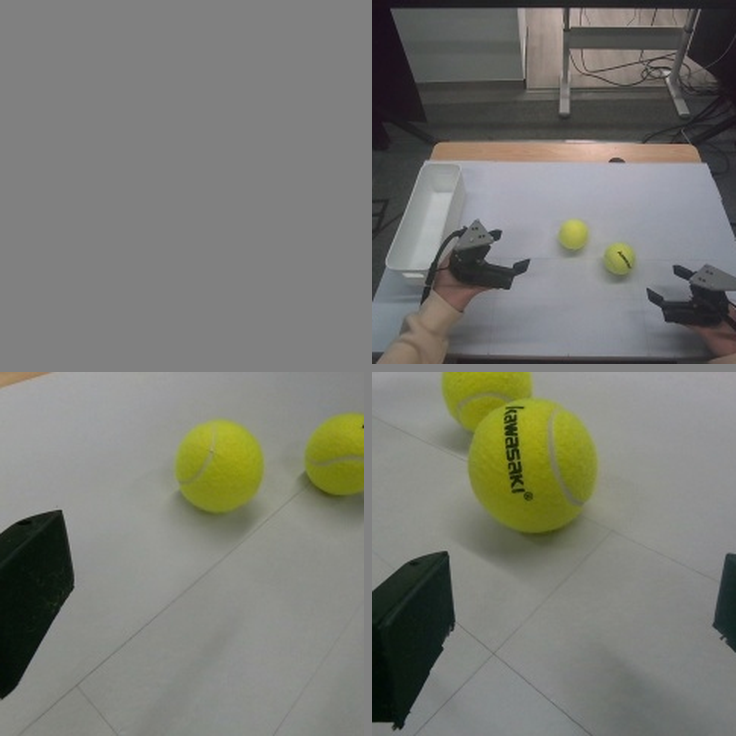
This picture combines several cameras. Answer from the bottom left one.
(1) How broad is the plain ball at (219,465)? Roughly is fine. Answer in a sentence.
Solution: It's about 6 centimeters across.
